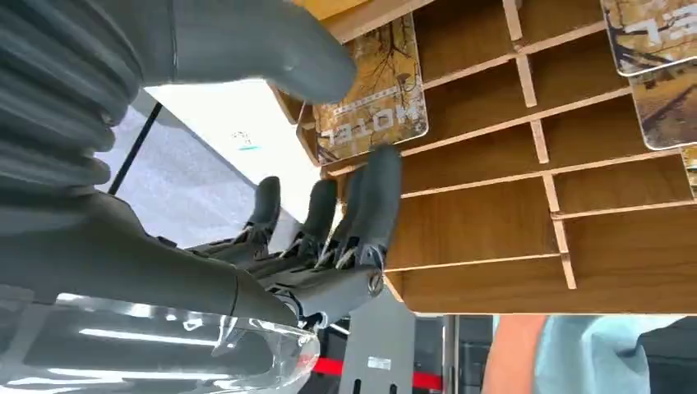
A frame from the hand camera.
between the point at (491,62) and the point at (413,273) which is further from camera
The point at (413,273)
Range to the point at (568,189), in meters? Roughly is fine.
Roughly 0.16 m
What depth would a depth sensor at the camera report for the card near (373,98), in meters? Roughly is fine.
Roughly 0.15 m
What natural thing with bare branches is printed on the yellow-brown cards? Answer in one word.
Trees
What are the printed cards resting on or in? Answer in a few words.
a wooden divided tray
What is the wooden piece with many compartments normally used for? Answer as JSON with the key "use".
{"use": "sorting and holding items in separate compartments"}
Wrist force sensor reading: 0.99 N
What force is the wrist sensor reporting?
The wrist force sensor is reporting 0.99 N.
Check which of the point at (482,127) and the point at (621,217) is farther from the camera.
The point at (621,217)
